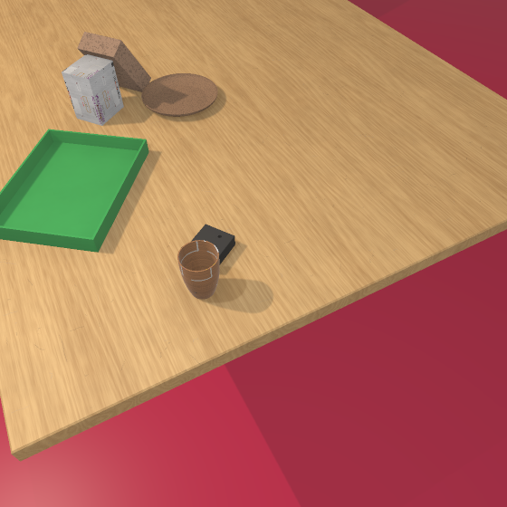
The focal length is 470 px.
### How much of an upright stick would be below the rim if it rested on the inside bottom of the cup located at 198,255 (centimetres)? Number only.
6.8

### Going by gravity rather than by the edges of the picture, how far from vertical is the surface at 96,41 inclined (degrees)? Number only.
58

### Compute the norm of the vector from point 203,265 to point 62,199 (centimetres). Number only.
29.1

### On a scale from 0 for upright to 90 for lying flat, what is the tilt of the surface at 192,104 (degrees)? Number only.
90

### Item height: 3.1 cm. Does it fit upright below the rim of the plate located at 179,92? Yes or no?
No.

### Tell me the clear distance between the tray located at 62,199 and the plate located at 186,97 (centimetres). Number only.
9.7

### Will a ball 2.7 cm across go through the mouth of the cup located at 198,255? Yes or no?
Yes.

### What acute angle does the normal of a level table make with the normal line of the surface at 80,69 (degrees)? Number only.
0

